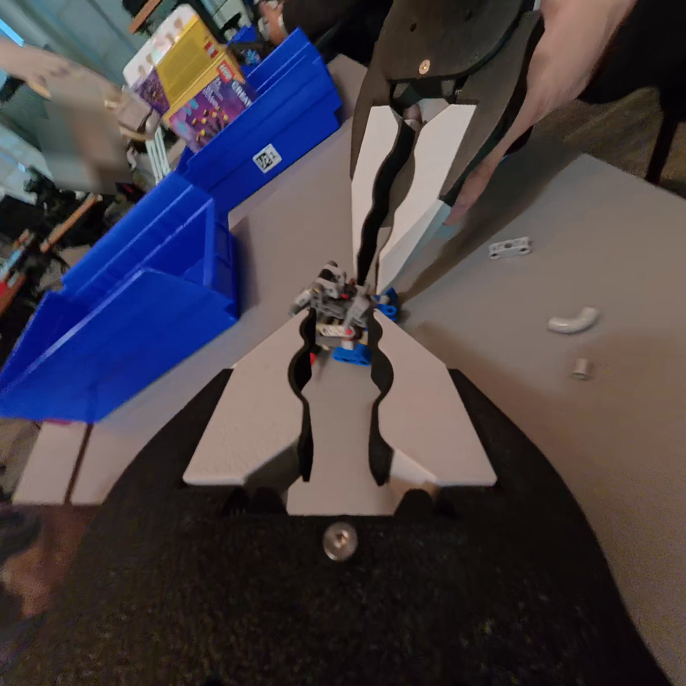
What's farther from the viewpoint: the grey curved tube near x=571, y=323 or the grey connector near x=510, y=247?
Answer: The grey connector is further away.
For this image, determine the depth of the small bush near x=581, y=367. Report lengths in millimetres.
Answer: I'd say 136mm.
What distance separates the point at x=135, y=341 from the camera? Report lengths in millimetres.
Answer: 293mm.
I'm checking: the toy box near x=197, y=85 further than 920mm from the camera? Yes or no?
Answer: no
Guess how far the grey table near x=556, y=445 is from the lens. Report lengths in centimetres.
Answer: Roughly 13.3cm.
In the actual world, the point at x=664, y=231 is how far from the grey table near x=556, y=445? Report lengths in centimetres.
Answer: They're about 12.5cm apart.
